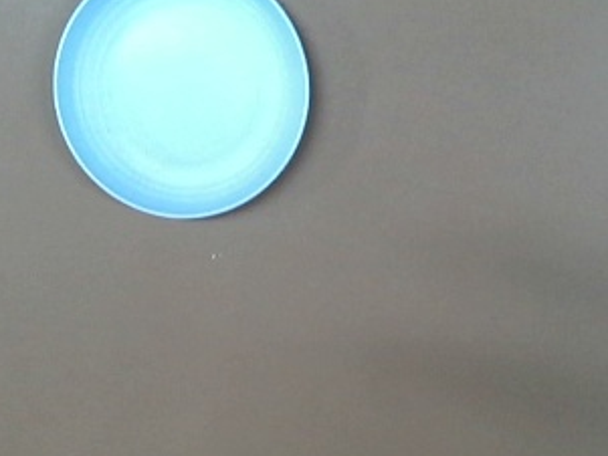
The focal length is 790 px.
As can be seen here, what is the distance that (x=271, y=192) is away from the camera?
0.63 m

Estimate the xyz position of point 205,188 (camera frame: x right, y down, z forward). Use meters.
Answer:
(-0.079, -0.031, 0.625)

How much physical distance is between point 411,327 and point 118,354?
9.77 inches

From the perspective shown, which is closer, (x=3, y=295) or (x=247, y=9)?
(x=247, y=9)

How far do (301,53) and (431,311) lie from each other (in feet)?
0.76

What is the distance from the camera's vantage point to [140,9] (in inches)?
23.94

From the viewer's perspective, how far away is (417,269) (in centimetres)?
64.0

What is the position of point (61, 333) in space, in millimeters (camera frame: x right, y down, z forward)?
(-206, 90, 663)

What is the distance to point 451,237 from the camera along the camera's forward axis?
2.080ft

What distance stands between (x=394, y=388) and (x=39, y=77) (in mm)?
386

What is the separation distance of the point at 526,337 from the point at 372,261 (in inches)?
5.62

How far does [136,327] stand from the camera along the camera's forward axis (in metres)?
0.66

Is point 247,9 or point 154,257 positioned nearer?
point 247,9

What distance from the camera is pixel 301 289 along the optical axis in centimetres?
64.7

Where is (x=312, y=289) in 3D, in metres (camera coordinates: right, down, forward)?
(0.007, 0.051, 0.646)

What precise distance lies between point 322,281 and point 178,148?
158 mm

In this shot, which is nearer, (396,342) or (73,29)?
(73,29)

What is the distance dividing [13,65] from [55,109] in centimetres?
4.8

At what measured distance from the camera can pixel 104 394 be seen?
670mm

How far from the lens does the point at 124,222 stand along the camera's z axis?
0.64 m

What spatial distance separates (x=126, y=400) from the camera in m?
0.67
